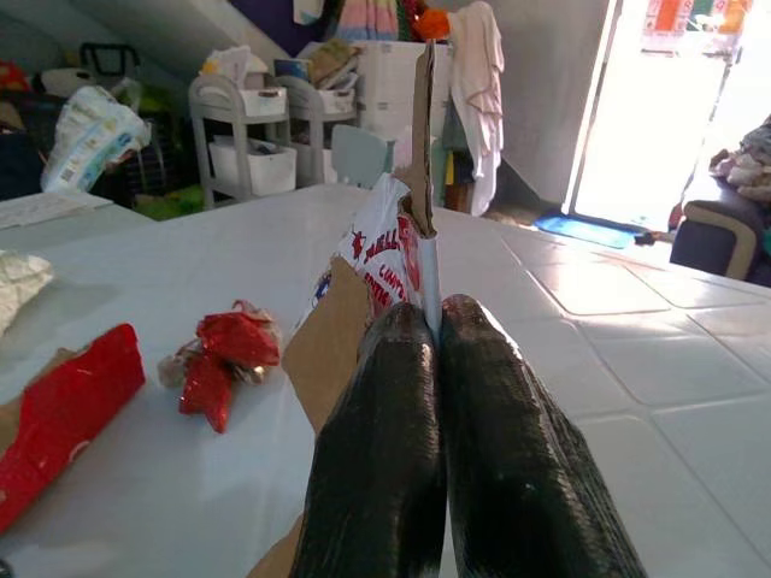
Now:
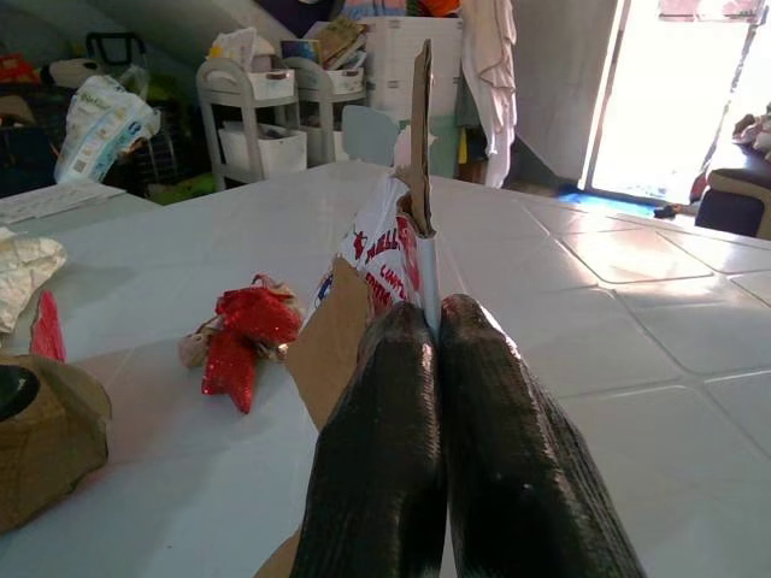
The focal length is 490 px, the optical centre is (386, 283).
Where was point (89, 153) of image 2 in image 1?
[78, 162]
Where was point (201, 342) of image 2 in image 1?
[181, 364]
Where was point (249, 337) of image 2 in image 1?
[227, 360]
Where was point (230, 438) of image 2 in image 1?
[204, 458]
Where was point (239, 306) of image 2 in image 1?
[218, 330]
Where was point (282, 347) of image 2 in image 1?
[258, 370]
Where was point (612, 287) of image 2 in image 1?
[575, 318]
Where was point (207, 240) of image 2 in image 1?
[192, 260]
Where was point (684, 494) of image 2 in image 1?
[623, 518]
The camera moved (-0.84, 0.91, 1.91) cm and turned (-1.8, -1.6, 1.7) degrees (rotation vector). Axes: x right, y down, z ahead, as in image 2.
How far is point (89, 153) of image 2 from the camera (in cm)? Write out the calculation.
In image 1: (78, 162)
Lens distortion: small
Without the rotation = (78, 162) rotated by (1.8, 1.6, -1.7) degrees = (91, 157)
Parallax in y = 157 - 153 = 4 px, too small to triangulate
Estimated depth ~ 152.4 cm
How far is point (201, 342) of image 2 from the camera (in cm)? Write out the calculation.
In image 1: (181, 364)
Lens distortion: small
Without the rotation = (181, 364) rotated by (1.8, 1.6, -1.7) degrees = (200, 353)
Parallax in y = 353 - 342 = 11 px
Pixels from centre = 353 - 283 = 70 px
Depth = (focal length * move down - pixels from centre * move ahead) / parallax = (490 * 0.91 - 70 * 1.91) / 11 = (445.9 - 133.7) / 11 = 312.2 / 11 = 28.4 cm
